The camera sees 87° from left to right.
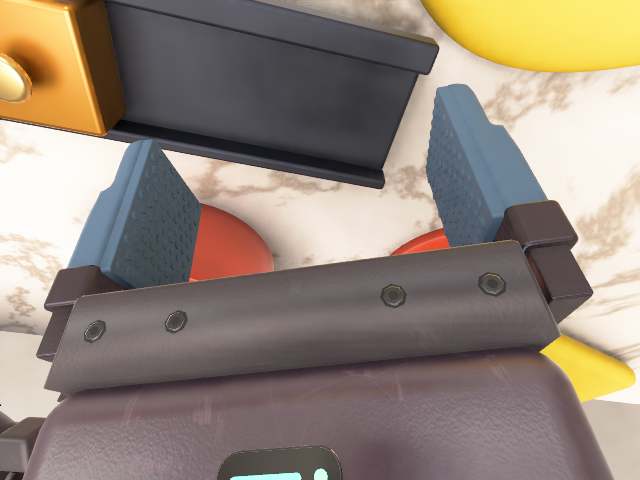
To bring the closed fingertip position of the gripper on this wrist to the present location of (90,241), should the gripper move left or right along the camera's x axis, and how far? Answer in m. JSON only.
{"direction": "left", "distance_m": 0.056}

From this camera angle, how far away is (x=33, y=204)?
25.3 cm

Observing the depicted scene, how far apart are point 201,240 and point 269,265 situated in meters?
0.064

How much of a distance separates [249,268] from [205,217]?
1.85 inches

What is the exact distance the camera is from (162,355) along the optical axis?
65 mm

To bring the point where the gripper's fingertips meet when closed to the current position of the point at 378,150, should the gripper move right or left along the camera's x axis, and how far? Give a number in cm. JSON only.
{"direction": "right", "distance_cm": 4.1}

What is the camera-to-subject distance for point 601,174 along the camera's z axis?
222mm

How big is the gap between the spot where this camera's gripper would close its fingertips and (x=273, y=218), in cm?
13.3

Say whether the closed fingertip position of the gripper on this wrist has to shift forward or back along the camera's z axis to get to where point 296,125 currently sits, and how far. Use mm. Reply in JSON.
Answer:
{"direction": "forward", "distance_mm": 62}

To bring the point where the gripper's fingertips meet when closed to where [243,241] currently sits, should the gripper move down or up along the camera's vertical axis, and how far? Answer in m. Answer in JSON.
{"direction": "down", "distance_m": 0.033}

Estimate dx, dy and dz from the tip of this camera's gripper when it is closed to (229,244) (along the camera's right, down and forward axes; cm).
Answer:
(-5.4, 3.5, 10.3)

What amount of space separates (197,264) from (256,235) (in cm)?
6.6

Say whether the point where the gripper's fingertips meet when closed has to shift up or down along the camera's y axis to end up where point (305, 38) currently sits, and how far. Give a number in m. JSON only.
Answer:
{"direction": "up", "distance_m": 0.055}

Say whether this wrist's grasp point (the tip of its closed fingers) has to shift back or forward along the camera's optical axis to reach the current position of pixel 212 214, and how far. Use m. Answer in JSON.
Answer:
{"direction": "forward", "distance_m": 0.114}

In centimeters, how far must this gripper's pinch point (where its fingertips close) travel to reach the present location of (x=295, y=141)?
7.3

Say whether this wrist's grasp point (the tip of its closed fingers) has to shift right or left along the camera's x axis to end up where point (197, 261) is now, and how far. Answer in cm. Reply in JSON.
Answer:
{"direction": "left", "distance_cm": 6.7}

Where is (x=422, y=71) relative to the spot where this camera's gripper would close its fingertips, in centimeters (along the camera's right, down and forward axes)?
(5.4, -4.5, 2.7)

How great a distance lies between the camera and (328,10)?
0.163m

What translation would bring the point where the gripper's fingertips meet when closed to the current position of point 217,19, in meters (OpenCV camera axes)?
(-0.036, -0.061, 0.015)

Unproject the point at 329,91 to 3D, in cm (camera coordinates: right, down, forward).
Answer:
(0.5, -7.7, 17.5)
